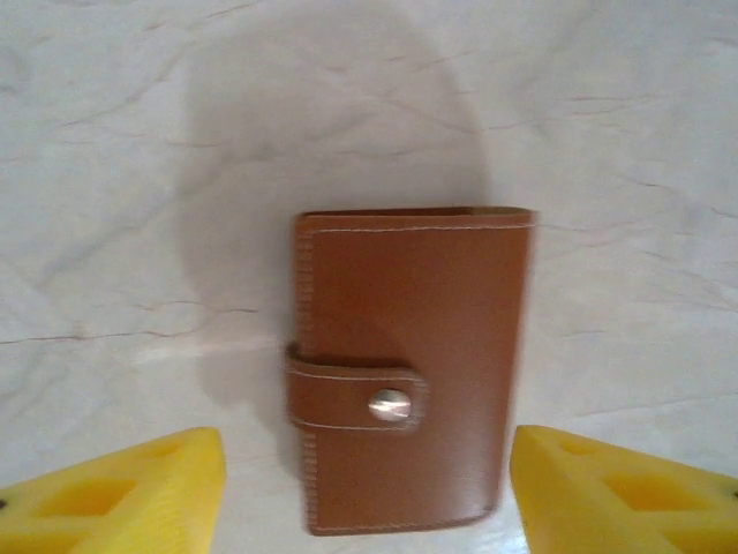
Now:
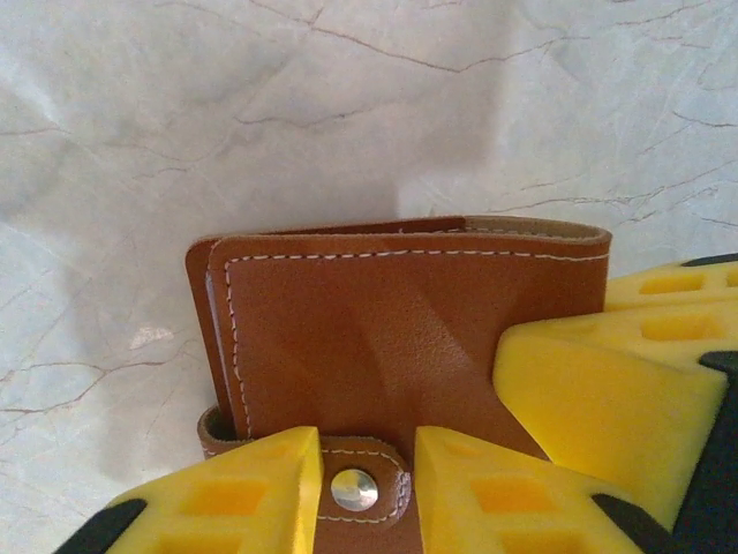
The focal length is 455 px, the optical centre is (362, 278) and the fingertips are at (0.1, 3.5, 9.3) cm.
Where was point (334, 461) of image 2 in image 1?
[371, 385]
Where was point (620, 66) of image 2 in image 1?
[578, 139]
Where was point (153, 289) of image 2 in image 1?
[257, 256]
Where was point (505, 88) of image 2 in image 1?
[504, 145]
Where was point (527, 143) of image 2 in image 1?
[518, 182]
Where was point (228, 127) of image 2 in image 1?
[328, 155]
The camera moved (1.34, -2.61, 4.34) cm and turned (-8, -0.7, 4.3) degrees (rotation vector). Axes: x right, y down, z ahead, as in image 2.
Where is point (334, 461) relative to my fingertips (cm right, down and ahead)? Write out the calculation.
Match in image 1: (371, 385)
Lens distortion: small
With the camera's turn undone = (371, 385) rotated by (8, 0.7, -4.3) degrees = (382, 319)
Parallax in y = 319 − 461 = -142 px
Pixels from centre = 319 − 278 = 41 px
Depth = (focal length × move down − pixels from centre × move ahead) ÷ parallax = (455 × (-2.61) − 41 × 4.34) ÷ (-142) = (-1187.55 − 177.94) ÷ (-142) = -1365.49 ÷ (-142) = 9.6 cm
Right of the camera = (x − centre x) × depth ÷ focal length = (334 − 362) × 9.6 ÷ 455 = -0.6 cm
Down from the camera = (y − centre y) × depth ÷ focal length = (461 − 278) × 9.6 ÷ 455 = 3.9 cm
From the fingertips = (right, down, depth) − fingertips = (-0.6, 3.9, 9.6) − (0.1, 3.5, 9.3) = (-0.7, 0.4, 0.3) cm
Between the fingers? yes
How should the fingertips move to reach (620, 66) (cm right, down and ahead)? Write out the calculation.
Match in image 1: (578, 139)
Lens distortion: small
With the camera's turn undone = (578, 139) rotated by (8, 0.7, -4.3) degrees = (583, 47)
Parallax in x = 583 − 620 = -37 px
Pixels from centre = 583 − 362 = 221 px
Depth = (focal length × move right − pixels from centre × move ahead) ÷ parallax = (455 × 1.34 − 221 × 4.34) ÷ (-37) = (609.7 − 959.14) ÷ (-37) = -349.44 ÷ (-37) = 9.4 cm
Right of the camera = (x − centre x) × depth ÷ focal length = (620 − 362) × 9.4 ÷ 455 = 5.3 cm
Down from the camera = (y − centre y) × depth ÷ focal length = (66 − 278) × 9.4 ÷ 455 = -4.4 cm
From the fingertips = (right, down, depth) − fingertips = (5.3, -4.4, 9.4) − (0.1, 3.5, 9.3) = (5.2, -7.9, 0.1) cm
Between the fingers? no
